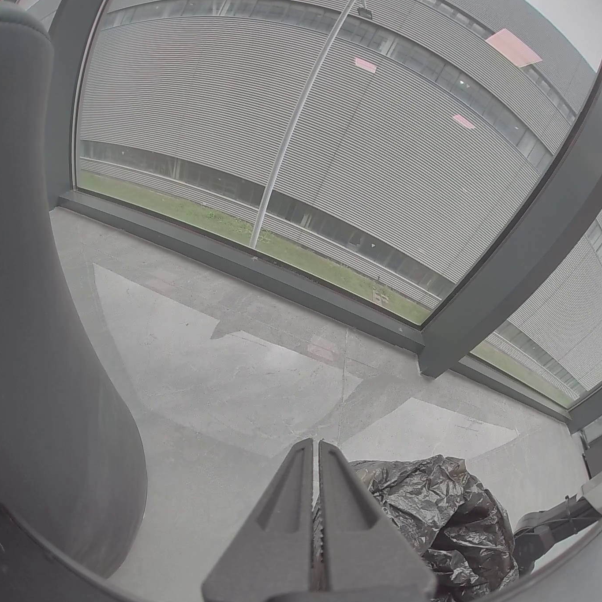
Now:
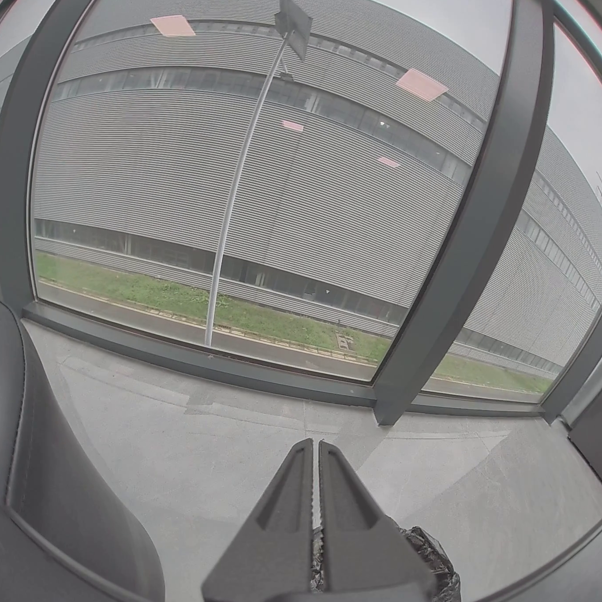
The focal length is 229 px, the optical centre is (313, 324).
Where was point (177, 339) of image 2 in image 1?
[220, 235]
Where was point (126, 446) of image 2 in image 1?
[142, 333]
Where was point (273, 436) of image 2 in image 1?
[309, 355]
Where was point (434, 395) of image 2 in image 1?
[480, 362]
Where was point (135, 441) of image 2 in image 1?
[153, 329]
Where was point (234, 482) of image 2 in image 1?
[258, 394]
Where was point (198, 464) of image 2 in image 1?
[220, 366]
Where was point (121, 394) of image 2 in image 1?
[148, 280]
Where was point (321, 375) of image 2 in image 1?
[370, 305]
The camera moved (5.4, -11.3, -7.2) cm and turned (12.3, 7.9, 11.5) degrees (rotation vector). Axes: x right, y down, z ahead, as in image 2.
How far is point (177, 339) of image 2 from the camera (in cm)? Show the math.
Match in image 1: (220, 235)
Lens distortion: too large to triangulate
Depth by eye ≈ 69.6 cm
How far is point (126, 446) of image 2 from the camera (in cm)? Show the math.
Match in image 1: (142, 333)
Lens distortion: too large to triangulate
Depth by eye ≈ 40.5 cm
